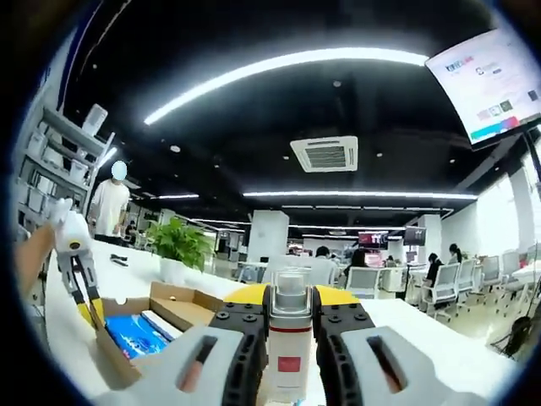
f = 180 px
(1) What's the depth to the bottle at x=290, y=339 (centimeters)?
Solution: approximately 9.1 centimeters
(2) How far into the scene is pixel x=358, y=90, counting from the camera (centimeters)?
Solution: approximately 164.1 centimeters
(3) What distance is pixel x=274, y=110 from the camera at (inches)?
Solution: approximately 84.0 inches
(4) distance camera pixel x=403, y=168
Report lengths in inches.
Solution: approximately 108.7 inches
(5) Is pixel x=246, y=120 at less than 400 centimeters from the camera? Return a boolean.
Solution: true
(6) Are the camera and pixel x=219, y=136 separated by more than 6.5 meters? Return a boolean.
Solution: false
